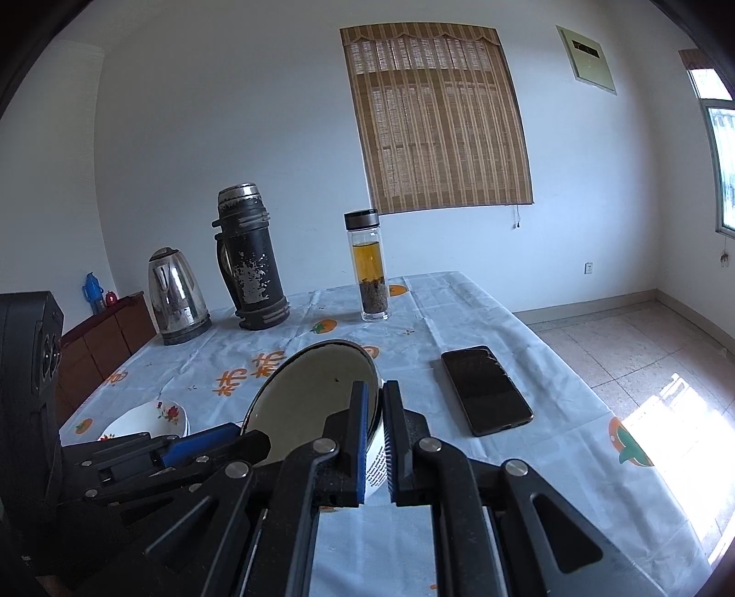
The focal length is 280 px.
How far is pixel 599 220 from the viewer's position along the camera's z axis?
166.0 cm

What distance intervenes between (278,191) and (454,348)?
1.699 m

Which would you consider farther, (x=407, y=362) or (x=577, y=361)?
(x=577, y=361)

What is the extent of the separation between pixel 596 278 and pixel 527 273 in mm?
773

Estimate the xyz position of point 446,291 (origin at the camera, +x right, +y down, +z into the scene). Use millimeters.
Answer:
(183, -58, 656)

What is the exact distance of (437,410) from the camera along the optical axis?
31.0 cm

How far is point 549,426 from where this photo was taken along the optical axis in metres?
0.244

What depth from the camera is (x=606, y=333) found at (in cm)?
163.0

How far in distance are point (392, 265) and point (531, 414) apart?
170.7cm

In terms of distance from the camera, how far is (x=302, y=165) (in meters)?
1.612

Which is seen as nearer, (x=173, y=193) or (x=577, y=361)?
(x=577, y=361)

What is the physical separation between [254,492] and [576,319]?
8.382ft

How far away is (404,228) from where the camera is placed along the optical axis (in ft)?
5.929

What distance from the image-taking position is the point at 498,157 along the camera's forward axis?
1.576 m

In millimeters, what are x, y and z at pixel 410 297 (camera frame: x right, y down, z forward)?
(96, -44, 661)

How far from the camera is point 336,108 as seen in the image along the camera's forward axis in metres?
1.458

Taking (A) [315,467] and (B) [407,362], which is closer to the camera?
(A) [315,467]
